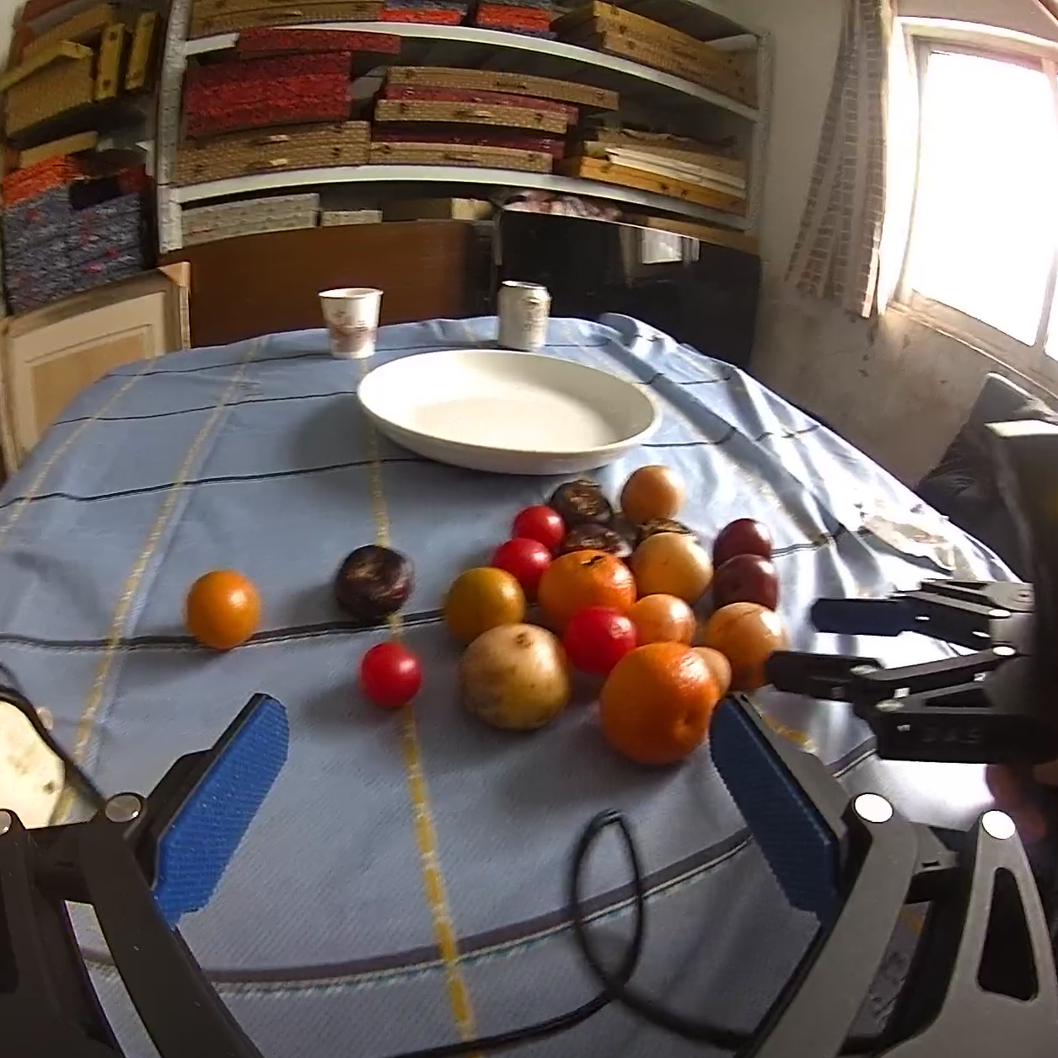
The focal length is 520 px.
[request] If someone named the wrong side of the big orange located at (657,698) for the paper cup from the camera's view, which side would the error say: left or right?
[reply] Right
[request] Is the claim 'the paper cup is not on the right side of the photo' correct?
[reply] Yes
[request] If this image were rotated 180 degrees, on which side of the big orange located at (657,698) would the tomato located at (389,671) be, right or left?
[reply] Right
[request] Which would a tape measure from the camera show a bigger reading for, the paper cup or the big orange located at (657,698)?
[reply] The paper cup
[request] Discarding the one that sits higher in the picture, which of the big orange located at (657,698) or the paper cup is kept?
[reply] The big orange
